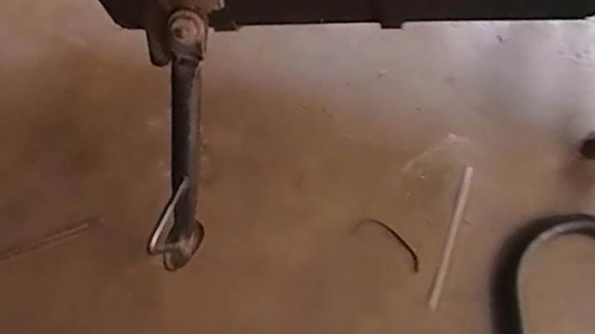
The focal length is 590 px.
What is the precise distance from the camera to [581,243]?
56.4cm

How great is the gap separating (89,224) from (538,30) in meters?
0.535

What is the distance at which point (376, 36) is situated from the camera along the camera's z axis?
0.659m

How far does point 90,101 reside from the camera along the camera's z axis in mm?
638

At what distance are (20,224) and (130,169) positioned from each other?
127 millimetres

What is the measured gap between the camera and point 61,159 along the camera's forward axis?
62.4 cm

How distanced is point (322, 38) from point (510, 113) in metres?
0.222

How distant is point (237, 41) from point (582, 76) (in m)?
0.384

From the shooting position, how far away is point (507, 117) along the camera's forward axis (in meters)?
0.629

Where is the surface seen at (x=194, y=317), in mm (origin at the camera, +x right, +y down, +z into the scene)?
(-98, 143, 555)

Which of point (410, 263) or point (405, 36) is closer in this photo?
point (410, 263)

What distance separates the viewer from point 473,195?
59.2cm

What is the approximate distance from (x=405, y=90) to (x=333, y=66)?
0.083 m

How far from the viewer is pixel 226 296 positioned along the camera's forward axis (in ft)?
1.822

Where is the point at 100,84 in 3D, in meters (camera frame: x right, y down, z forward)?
(-0.219, -0.092, 0.648)

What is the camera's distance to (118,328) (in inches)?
22.32

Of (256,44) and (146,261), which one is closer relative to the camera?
(146,261)

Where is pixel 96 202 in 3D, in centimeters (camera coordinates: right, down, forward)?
(-20.8, 3.7, 60.7)

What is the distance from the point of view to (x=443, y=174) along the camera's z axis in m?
0.604

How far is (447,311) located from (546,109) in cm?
24.8
